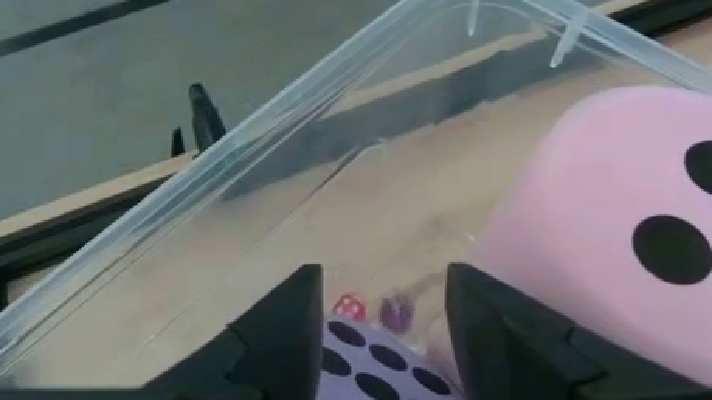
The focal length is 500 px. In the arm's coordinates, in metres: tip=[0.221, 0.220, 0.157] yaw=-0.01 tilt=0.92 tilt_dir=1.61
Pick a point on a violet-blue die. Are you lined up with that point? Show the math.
Violet-blue die: pixel (379, 377)
Where the gripper would land if lowered straight down: (391, 377)
Gap right in the picture ≈ -0.004 m
Gap up in the picture ≈ 0.000 m
Picture right, in the arm's axes = (cos(yaw), sin(yaw)) = (cos(-0.01), sin(-0.01)) = (1.000, -0.010)
Picture up, in the arm's axes = (-sin(yaw), cos(yaw)) = (0.010, 1.000)
Move = gap right × picture right + gap up × picture up = -0.004 × (1.000, -0.010) + 0.000 × (0.010, 1.000) = (-0.004, 0.000) m
Target = tip + move = (0.221, 0.220) + (-0.004, 0.000) = (0.217, 0.220) m
Length of the move = √((-0.004)² + 0.000²) = 0.004 m
Lined up (within 0.02 m)? 0.004 < 0.02, so yes
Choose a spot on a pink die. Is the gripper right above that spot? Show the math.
Pink die: pixel (666, 248)
Where the gripper would land if lowered straight down: (391, 377)
Gap right in the picture ≈ 0.062 m
Gap up in the picture ≈ 0.008 m
Picture right, in the arm's axes = (cos(yaw), sin(yaw)) = (cos(-0.01), sin(-0.01)) = (1.000, -0.010)
Picture up, in the arm's axes = (-sin(yaw), cos(yaw)) = (0.010, 1.000)
Move = gap right × picture right + gap up × picture up = 0.062 × (1.000, -0.010) + 0.008 × (0.010, 1.000) = (0.062, 0.007) m
Target = tip + move = (0.221, 0.220) + (0.062, 0.007) = (0.283, 0.227) m
Length of the move = √(0.062² + 0.007²) = 0.062 m
Lined up (within 0.02 m)? 0.062 ≥ 0.02, so no
